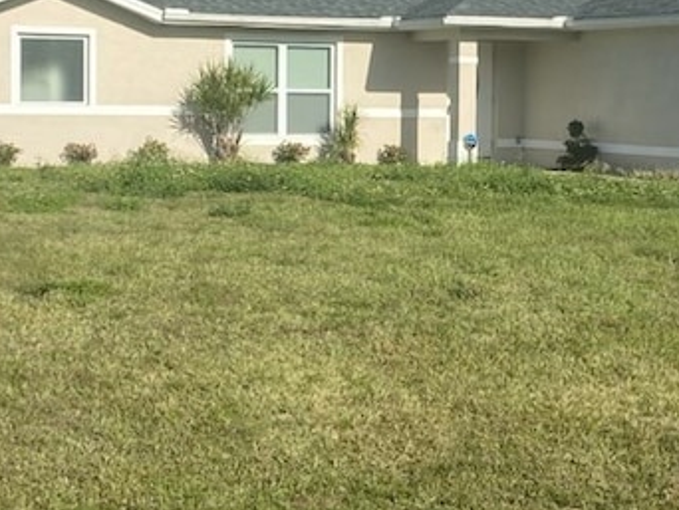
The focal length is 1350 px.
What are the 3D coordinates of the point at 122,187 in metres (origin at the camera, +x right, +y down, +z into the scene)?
(-2.22, -0.70, 14.04)

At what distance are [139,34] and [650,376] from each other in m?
15.0

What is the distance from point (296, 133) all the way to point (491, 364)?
15.0 metres

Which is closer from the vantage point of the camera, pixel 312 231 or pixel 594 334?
pixel 594 334

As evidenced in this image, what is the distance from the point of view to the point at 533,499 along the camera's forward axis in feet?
16.8

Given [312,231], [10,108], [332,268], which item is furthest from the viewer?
[10,108]

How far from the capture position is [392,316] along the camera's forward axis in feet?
25.9

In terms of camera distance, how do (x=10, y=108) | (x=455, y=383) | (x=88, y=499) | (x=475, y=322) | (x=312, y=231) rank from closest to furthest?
(x=88, y=499), (x=455, y=383), (x=475, y=322), (x=312, y=231), (x=10, y=108)

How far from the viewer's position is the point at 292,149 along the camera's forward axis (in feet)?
69.9

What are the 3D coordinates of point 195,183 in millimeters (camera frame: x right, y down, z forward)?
(-1507, -756, 14309)

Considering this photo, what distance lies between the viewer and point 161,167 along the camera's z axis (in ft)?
52.2

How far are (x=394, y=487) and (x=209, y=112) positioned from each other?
15902 mm

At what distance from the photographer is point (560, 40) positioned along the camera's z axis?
21.9 m

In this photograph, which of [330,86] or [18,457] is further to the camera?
[330,86]

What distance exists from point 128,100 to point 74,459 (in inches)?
606

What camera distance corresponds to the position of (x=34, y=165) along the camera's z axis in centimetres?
1965

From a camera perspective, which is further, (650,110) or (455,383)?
(650,110)

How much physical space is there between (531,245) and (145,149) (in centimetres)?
1096

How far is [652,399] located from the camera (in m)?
6.33

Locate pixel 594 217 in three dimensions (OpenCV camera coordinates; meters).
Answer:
(2.26, -0.33, 11.83)

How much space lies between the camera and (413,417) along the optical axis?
6080 millimetres

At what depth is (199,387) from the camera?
6525 millimetres

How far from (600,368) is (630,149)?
14.1 metres
